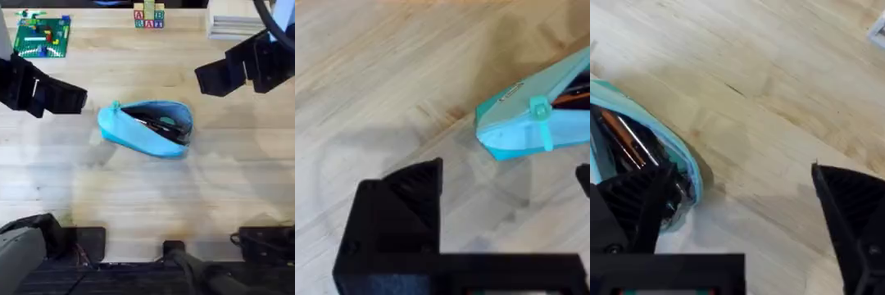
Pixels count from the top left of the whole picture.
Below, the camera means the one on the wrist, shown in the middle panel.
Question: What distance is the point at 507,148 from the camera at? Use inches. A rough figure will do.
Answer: 14 inches.

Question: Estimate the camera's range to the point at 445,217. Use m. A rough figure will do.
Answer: 0.38 meters.

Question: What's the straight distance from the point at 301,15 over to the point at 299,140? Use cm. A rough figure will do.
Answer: 15 centimeters.

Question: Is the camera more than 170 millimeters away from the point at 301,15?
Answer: Yes.

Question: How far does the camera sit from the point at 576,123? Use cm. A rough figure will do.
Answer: 31 centimeters.

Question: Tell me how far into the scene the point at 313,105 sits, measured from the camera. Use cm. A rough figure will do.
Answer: 37 centimeters.

